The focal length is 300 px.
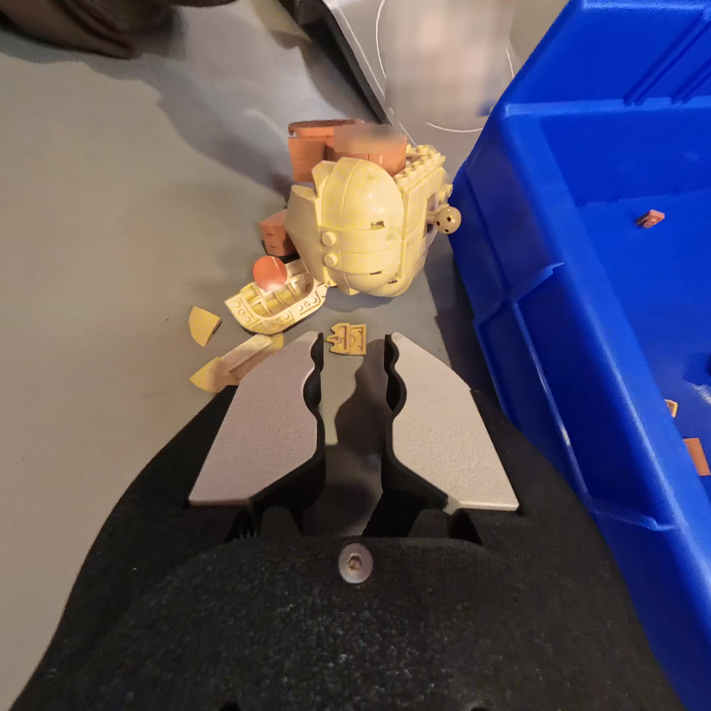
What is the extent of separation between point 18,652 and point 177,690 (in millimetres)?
141

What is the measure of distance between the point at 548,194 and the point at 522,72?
0.131 ft

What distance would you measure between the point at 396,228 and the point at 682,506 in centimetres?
11.2

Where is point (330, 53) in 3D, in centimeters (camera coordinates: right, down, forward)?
(-1.8, -21.2, 20.9)

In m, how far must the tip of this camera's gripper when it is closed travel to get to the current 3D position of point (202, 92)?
0.185

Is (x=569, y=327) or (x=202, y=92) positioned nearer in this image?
(x=569, y=327)

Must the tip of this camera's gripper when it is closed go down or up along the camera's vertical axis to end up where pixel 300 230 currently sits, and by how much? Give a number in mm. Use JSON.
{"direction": "up", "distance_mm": 38}

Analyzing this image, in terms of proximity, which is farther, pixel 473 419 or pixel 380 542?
pixel 473 419

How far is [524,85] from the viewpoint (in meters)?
0.099

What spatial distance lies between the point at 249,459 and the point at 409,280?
0.102 m

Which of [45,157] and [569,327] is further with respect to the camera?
[45,157]

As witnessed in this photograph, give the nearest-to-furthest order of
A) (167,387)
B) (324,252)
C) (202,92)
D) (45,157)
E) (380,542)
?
(380,542) → (324,252) → (167,387) → (45,157) → (202,92)

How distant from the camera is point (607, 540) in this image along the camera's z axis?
9.5 cm

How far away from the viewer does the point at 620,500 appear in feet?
0.291

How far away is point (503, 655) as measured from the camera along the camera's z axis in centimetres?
4.1

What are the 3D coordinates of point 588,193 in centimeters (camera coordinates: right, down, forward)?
(12.3, -8.6, 15.8)

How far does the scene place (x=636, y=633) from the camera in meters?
0.047

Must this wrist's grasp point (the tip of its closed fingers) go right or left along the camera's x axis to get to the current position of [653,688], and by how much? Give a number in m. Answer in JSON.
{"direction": "right", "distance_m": 0.042}

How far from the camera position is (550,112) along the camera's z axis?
0.353ft

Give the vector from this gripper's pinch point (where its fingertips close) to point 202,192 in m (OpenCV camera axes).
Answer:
(-0.086, -0.083, 0.024)

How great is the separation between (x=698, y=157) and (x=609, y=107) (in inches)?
3.53

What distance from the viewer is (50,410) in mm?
131

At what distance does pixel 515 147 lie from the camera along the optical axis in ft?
0.338

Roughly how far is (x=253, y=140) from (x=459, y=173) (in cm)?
12.9

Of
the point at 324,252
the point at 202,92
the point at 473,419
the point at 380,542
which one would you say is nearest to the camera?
the point at 380,542

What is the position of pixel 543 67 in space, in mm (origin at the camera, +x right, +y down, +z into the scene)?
(60, -91, 95)

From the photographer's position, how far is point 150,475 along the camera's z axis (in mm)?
67
